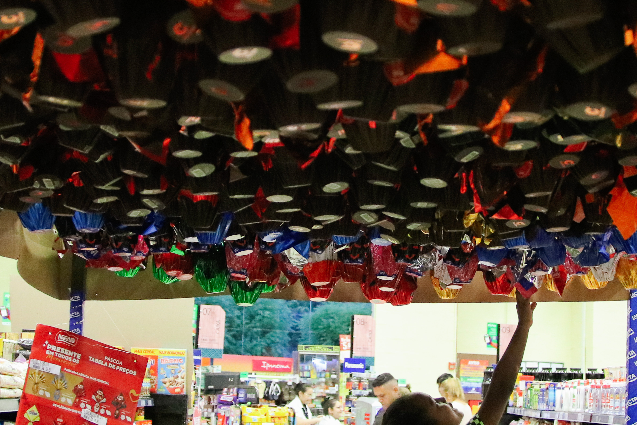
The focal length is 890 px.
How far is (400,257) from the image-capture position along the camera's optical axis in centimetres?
290

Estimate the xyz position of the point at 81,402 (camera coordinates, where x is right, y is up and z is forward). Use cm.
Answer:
(-91, -73, 349)

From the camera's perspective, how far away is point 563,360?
18.0 meters

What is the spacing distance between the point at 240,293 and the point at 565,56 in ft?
8.45

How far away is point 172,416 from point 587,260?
406 centimetres

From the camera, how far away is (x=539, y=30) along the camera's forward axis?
1192 mm

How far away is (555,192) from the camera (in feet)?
6.48

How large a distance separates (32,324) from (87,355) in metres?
2.07

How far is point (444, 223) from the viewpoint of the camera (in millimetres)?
2260

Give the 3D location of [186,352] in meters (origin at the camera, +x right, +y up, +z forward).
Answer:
(-0.90, -0.97, 6.20)

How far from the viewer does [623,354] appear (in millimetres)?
18244

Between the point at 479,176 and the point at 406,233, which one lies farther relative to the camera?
the point at 406,233

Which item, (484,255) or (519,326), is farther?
(519,326)

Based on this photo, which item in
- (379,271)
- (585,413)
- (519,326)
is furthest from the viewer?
(585,413)

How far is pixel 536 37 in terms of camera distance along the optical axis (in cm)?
132

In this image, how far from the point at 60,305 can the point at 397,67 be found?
4643mm

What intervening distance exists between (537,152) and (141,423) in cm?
458

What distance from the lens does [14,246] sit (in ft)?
10.9

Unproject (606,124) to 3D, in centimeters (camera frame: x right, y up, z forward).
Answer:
(48, 15, 147)

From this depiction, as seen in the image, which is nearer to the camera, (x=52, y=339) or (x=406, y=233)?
(x=406, y=233)

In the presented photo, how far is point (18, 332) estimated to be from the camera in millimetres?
5642

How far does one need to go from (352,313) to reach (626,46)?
78.8 ft

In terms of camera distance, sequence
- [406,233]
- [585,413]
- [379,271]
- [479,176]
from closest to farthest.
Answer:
1. [479,176]
2. [406,233]
3. [379,271]
4. [585,413]
